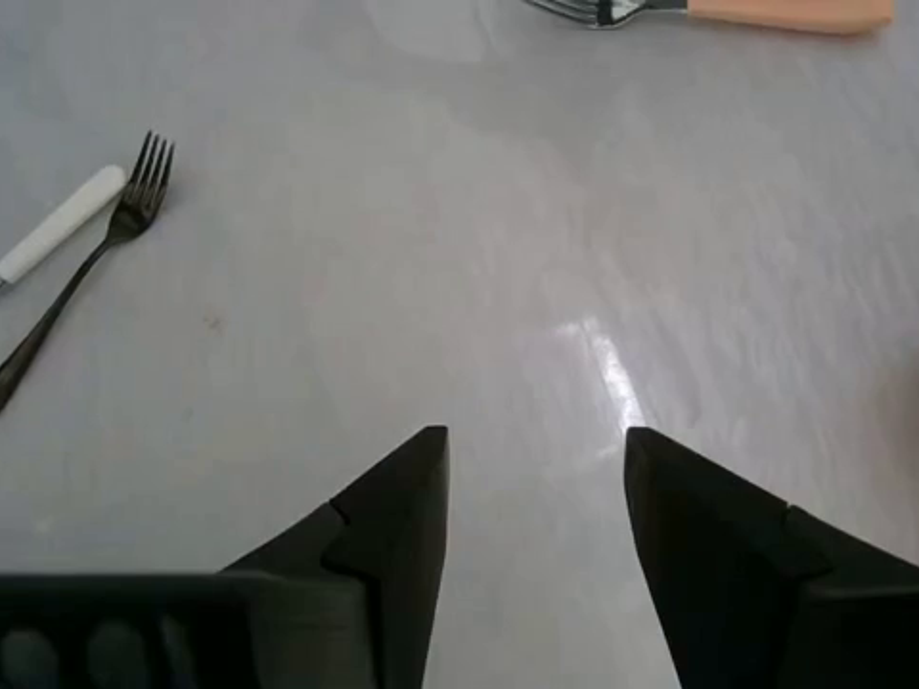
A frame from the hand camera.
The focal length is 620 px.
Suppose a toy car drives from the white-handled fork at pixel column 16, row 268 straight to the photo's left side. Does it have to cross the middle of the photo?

no

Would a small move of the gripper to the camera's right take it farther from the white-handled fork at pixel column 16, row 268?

yes

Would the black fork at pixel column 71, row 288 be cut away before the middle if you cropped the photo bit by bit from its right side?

no

